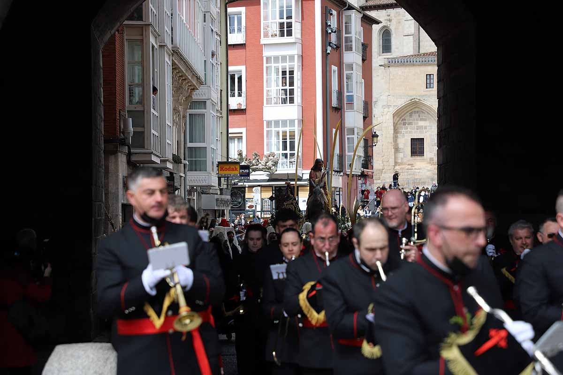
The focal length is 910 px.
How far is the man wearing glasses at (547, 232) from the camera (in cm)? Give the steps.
Edge pixels: (547, 218), (547, 242)
Physical span ≈ 20.7 cm
Apparent span = 242 - 218 = 24 px
Distance from the camera = focal length × physical span / apparent span = 910 × 20.7 / 24 = 784.9 cm
